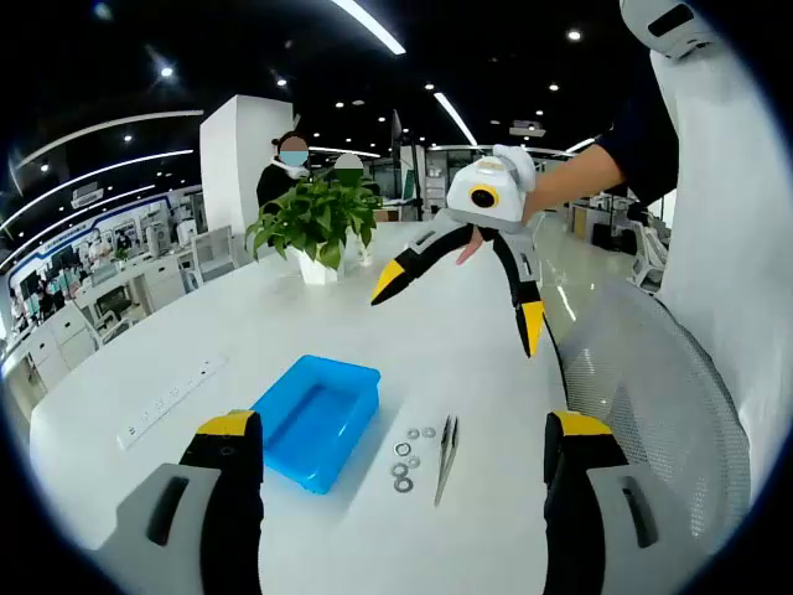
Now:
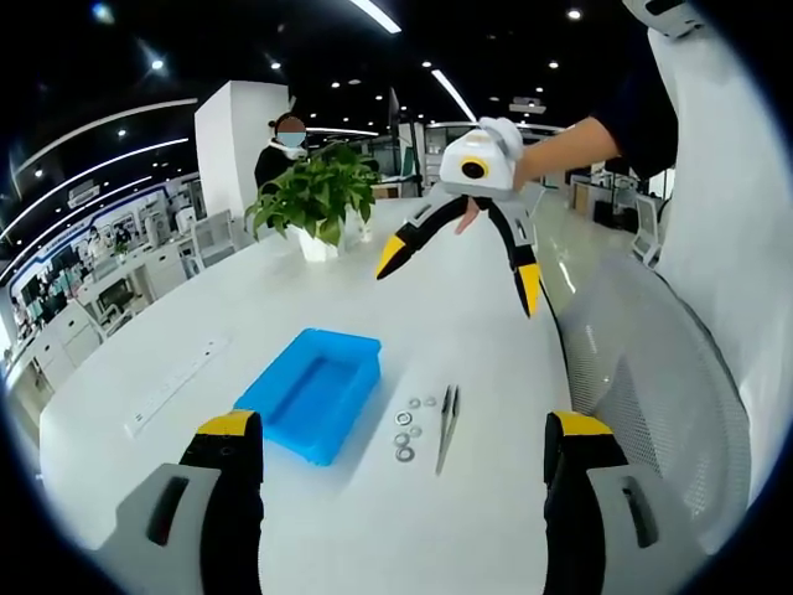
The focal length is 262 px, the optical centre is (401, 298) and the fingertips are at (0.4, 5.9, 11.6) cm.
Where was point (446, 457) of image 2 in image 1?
[445, 488]
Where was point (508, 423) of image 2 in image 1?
[506, 454]
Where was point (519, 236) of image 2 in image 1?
[524, 271]
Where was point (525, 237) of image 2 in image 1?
[531, 272]
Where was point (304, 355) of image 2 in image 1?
[302, 381]
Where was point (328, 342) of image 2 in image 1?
[327, 370]
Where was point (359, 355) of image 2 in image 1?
[358, 384]
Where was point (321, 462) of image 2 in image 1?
[318, 491]
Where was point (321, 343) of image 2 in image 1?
[319, 370]
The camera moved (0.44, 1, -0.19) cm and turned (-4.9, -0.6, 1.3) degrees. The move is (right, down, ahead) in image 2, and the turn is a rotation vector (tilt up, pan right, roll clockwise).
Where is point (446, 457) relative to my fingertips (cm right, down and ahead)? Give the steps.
Match in image 1: (445, 488)
Lens distortion: too large to triangulate
Estimated depth: about 22.5 cm
Right of the camera: about 4.5 cm
Down from the camera: about 15.9 cm
From the fingertips = (right, down, depth) - fingertips = (4.5, 15.9, 22.5) - (0.4, 5.9, 11.6) = (4.1, 10.0, 10.9) cm
Is that point where the fingertips would close? no
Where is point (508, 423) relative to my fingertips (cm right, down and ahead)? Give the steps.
Match in image 1: (506, 454)
Lens distortion: too large to triangulate
Estimated depth: about 25.0 cm
Right of the camera: about 11.9 cm
Down from the camera: about 13.9 cm
From the fingertips = (right, down, depth) - fingertips = (11.9, 13.9, 25.0) - (0.4, 5.9, 11.6) = (11.5, 8.0, 13.4) cm
Is that point where the fingertips would close? no
